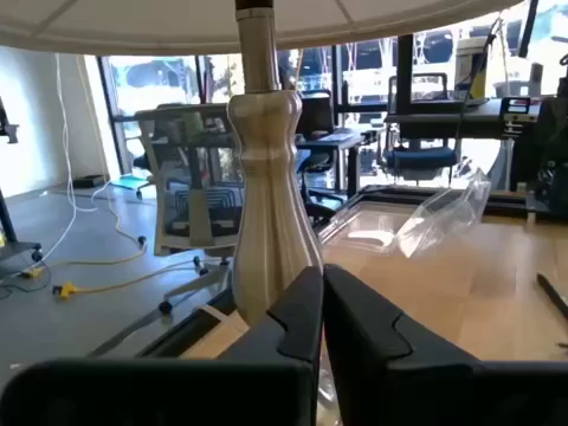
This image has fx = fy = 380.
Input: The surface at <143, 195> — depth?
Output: 16.6 ft.
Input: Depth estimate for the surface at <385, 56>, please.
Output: 11.0 ft.
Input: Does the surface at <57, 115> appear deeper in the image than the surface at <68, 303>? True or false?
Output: True.
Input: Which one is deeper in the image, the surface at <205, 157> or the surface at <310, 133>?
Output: The surface at <310, 133>.
